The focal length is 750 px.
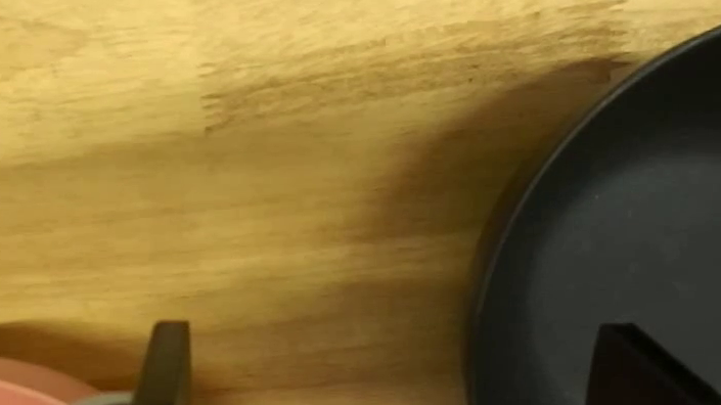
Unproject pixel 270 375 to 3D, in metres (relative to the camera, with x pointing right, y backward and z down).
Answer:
(-0.031, -0.256, 0.060)

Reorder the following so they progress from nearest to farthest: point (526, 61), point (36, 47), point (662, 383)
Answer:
point (662, 383) → point (36, 47) → point (526, 61)

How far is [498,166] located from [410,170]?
0.029 m

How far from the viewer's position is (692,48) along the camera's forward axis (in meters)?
0.202

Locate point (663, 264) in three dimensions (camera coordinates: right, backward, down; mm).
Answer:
(99, -265, 21)

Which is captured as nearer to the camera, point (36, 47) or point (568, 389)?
point (36, 47)

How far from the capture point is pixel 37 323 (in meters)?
0.242

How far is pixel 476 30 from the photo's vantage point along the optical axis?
0.825 feet

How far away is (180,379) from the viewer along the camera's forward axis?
12.8 centimetres

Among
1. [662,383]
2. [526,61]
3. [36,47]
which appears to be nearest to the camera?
[662,383]

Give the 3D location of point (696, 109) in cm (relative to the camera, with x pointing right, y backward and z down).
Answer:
(10.0, -24.7, -2.7)

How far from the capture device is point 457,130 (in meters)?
0.254

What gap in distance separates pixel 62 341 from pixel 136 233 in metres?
0.046

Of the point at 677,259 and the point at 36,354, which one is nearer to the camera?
the point at 36,354

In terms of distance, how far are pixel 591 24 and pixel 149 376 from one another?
190mm

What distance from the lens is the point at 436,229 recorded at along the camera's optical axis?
0.258 m

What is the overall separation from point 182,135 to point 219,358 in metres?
0.077

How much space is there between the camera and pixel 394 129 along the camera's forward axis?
0.251 metres

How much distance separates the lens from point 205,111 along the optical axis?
24.2 centimetres

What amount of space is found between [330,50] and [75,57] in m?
0.082

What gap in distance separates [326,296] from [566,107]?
0.098 meters

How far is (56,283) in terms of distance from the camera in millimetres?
242

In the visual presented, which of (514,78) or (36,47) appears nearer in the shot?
(36,47)
